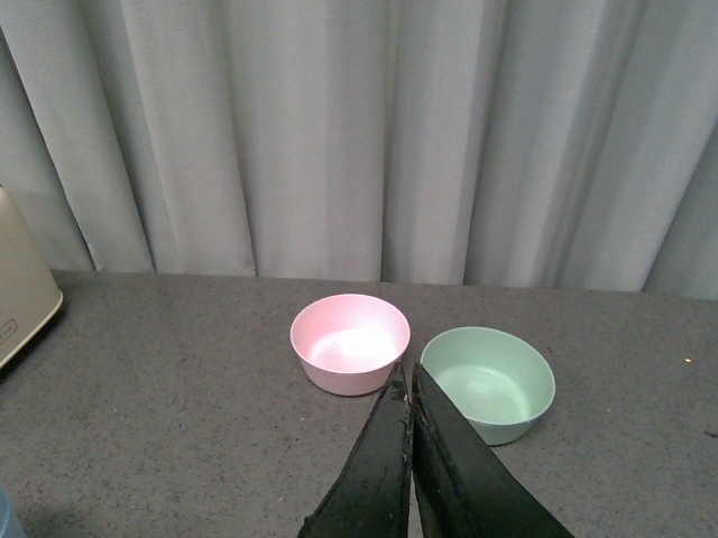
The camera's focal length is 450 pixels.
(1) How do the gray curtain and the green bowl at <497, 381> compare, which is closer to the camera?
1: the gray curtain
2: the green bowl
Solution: 2
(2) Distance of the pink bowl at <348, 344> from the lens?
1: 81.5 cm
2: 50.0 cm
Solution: 2
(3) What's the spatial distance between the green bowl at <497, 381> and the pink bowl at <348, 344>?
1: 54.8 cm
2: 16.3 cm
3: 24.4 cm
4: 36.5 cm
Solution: 2
